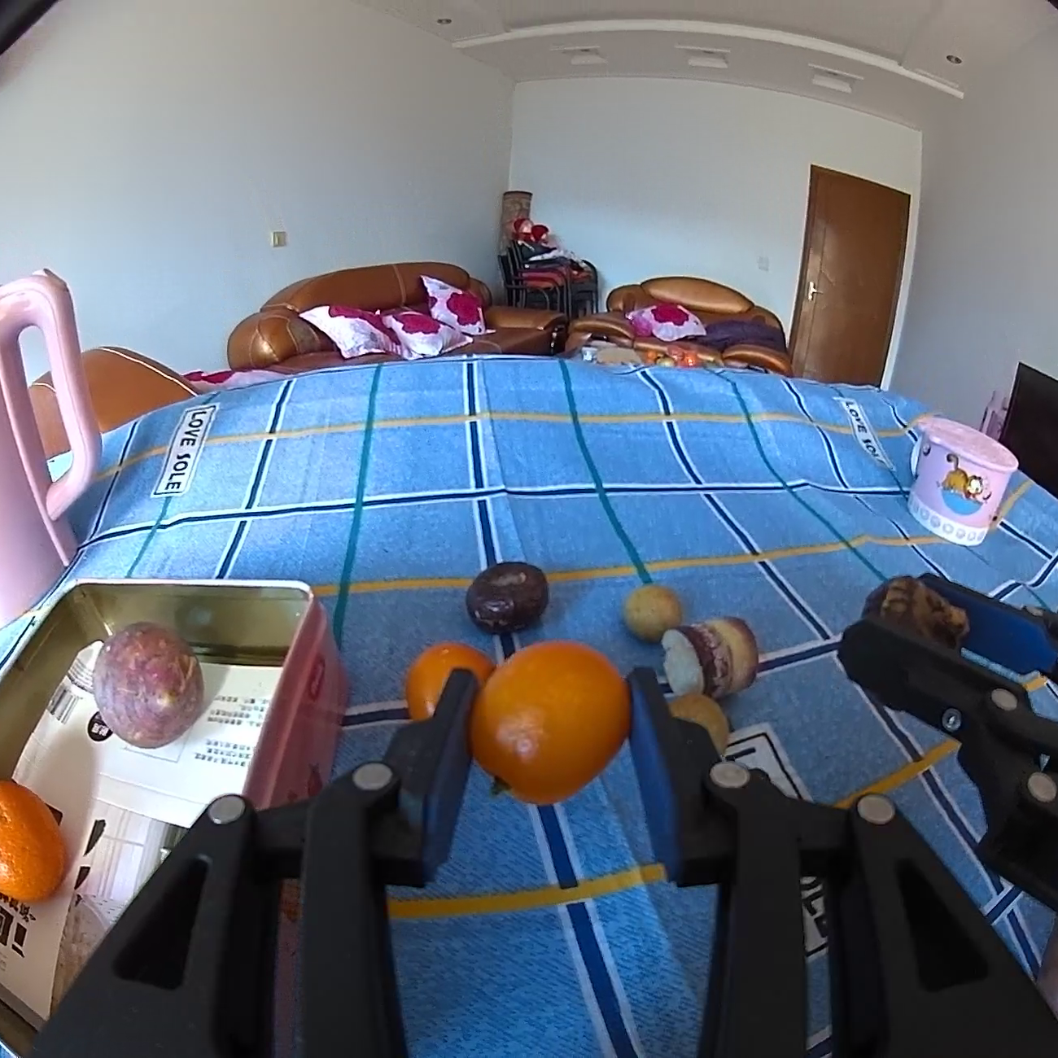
<question>In the camera's image, would moving the dark passion fruit @ 508,596 straight to the right head it toward the purple passion fruit @ 149,684? Format: JSON</question>
<answer>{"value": "no"}</answer>
<question>If a box is put right beside the purple passion fruit @ 149,684 on its left-hand side in the picture, is it horizontally closer to the pink cartoon cup than the purple passion fruit @ 149,684 is? Format: JSON</question>
<answer>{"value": "no"}</answer>
<question>Suppose two grippers wait at opposite side edges of the image. Which one, left or right, has the longer reach to the open pink tin @ 296,699? Format: JSON</question>
<answer>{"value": "right"}</answer>
<question>Which is horizontally closer to the right edge of the image, the pink cartoon cup or the dark passion fruit @ 508,596? Format: JSON</question>
<answer>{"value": "the pink cartoon cup"}</answer>
